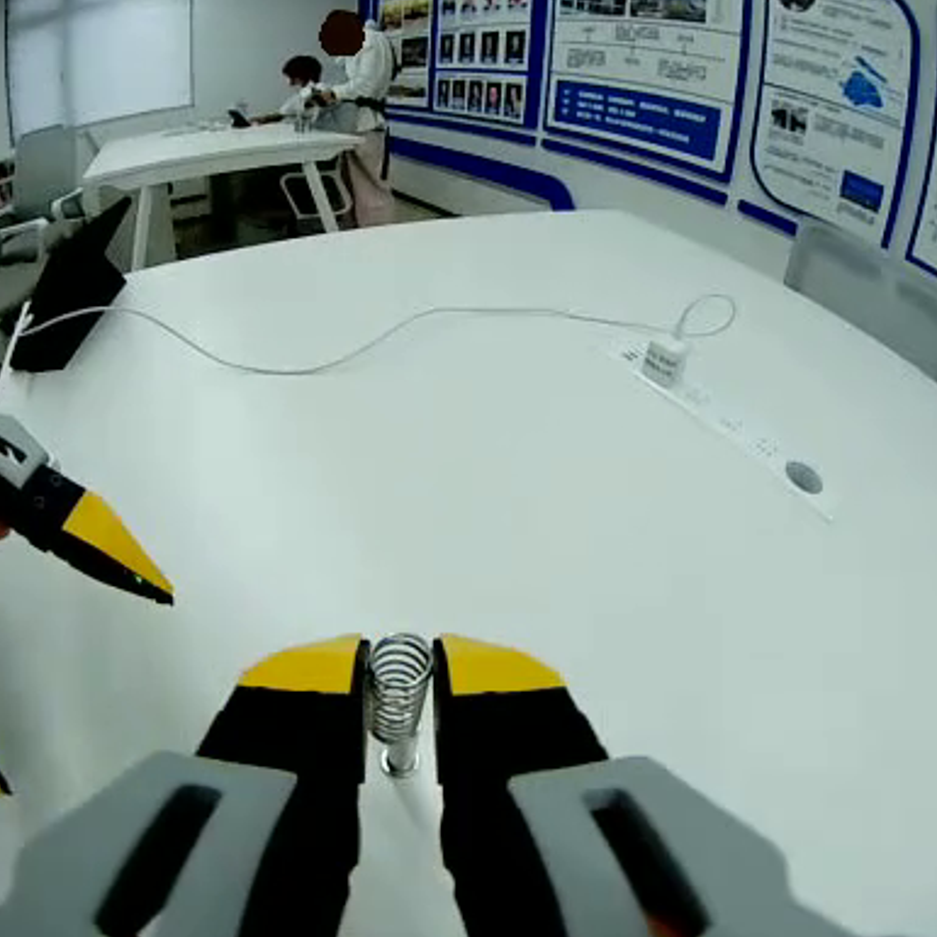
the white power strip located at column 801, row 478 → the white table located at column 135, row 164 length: 218 cm
